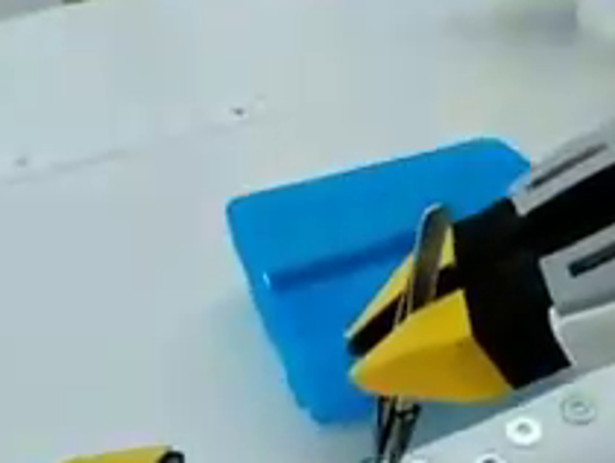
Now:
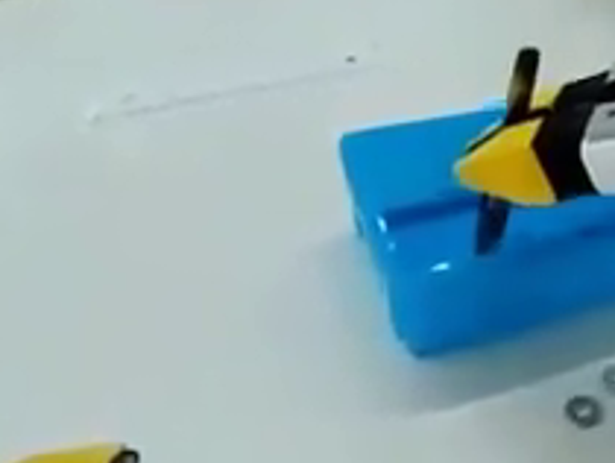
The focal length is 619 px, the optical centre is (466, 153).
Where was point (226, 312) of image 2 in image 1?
[131, 385]
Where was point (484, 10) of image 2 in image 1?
[380, 53]
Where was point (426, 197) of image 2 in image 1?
[318, 258]
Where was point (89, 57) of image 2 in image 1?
out of view
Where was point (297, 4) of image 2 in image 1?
[187, 53]
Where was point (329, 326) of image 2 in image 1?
[231, 395]
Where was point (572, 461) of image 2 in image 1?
out of view
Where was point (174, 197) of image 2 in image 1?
[72, 267]
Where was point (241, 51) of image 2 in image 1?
[133, 106]
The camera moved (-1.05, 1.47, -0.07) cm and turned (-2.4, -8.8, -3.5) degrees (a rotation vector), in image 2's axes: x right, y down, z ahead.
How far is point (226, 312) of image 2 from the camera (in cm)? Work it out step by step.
Same point in image 1: (131, 385)
Lens distortion: too large to triangulate
Depth ≈ 28.3 cm
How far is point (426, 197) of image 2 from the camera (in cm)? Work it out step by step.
Same point in image 1: (318, 258)
Lens distortion: small
Corrected for the turn = (318, 258) rotated by (2.4, 8.8, 3.5) degrees = (411, 223)
Parallax in y = 223 − 197 = 26 px
Pixels from centre = 223 − 153 = 70 px
Depth = (focal length × move down − pixels from centre × move ahead) / parallax = (619 × 1.47 − 70 × (-0.07)) / 26 = (909.93 − (-4.9)) / 26 = 914.83 / 26 = 35.2 cm
